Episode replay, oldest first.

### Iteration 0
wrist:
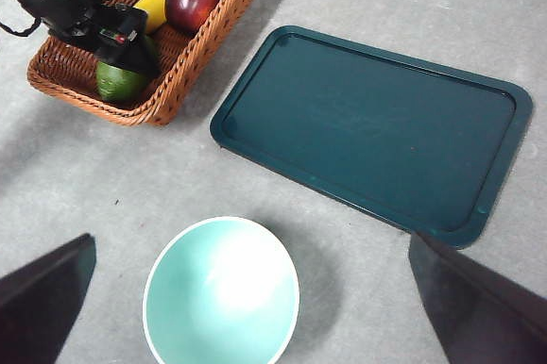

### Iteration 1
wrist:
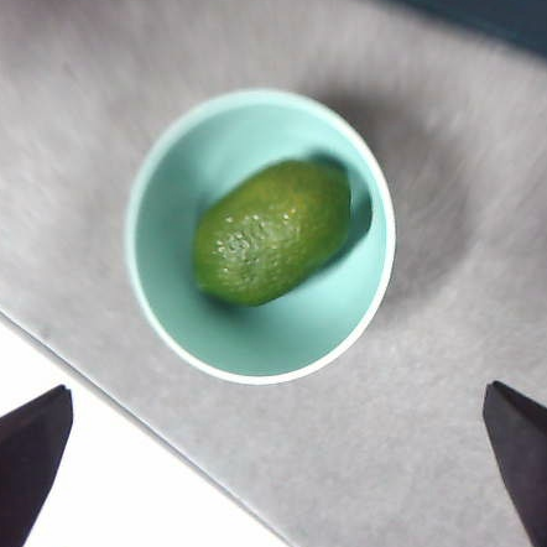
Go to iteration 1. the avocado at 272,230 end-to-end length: 3.3 in
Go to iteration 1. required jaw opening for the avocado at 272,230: 2.0 in
